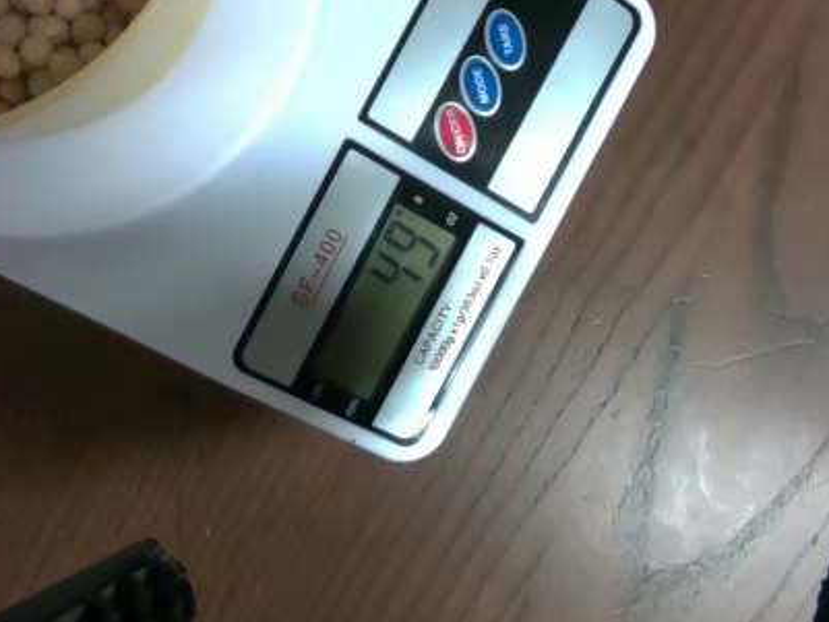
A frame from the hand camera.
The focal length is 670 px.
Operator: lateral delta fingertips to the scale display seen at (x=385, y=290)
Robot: My estimate is 3.4 centimetres to the left.
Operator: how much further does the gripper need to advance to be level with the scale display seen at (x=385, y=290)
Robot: 10.4 centimetres along the approach axis.
